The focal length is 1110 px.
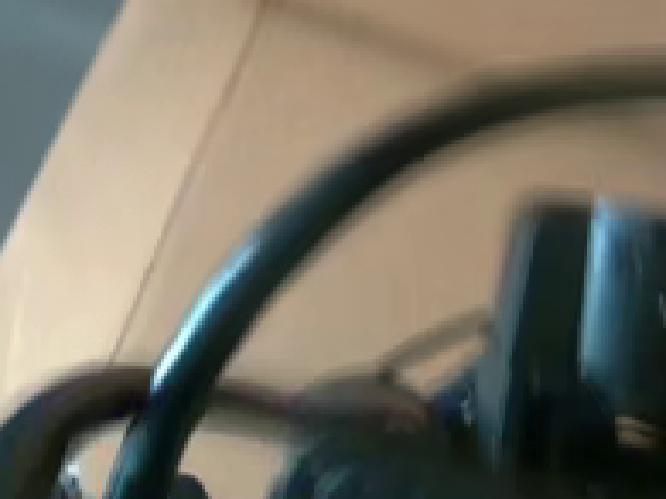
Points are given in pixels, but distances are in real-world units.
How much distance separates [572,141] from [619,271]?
86.7 cm

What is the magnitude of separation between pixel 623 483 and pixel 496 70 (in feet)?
2.667

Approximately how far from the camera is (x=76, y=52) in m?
3.923

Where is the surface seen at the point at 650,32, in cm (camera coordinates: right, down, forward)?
(26.0, -18.3, 96.6)

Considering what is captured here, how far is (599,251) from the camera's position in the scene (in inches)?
13.69

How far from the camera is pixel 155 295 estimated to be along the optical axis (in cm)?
110.6

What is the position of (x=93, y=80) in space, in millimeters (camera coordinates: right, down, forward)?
(-261, -184, 1178)

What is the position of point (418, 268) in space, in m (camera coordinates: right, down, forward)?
(0.080, 0.016, 1.141)

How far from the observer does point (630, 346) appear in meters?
0.345

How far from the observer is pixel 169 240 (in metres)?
1.125

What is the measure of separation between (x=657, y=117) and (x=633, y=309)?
0.872 m

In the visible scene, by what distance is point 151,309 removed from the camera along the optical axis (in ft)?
3.608

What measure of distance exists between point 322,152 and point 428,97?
0.129 meters

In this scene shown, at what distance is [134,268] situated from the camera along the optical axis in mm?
1113

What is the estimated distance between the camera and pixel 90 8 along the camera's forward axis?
3952 millimetres

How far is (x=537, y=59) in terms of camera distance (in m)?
1.072
